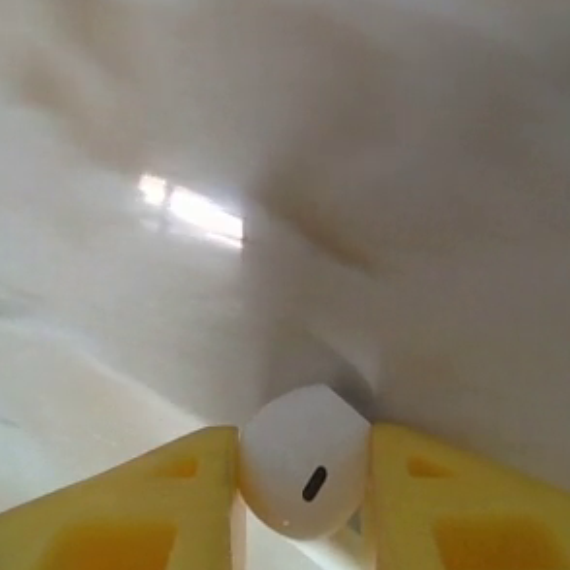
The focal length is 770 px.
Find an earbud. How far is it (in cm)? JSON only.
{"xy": [305, 443], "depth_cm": 8.5}
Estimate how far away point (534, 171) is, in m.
0.07
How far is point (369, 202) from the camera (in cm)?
8.1
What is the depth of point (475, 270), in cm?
8.0
